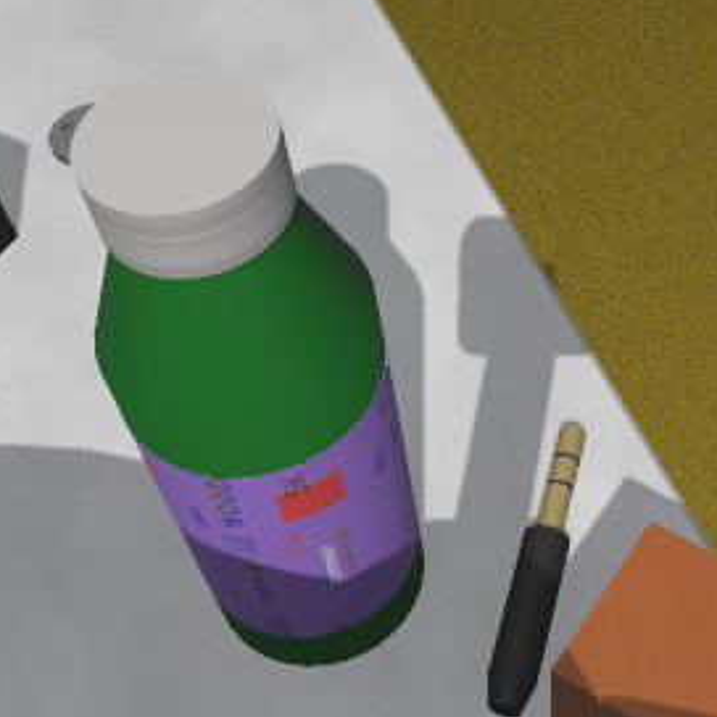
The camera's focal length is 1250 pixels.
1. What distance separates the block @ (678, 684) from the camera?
The camera is 20.3 centimeters from the block @ (678, 684).
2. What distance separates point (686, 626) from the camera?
The camera is 20.9 centimeters from point (686, 626).
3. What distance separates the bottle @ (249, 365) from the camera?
The camera is 19.3 centimeters from the bottle @ (249, 365).
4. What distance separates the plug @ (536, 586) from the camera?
The camera is 26.3 centimeters from the plug @ (536, 586).
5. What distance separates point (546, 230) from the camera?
The camera is 138.0 centimeters from point (546, 230).
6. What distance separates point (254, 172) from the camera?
The camera is 17.6 centimeters from point (254, 172).
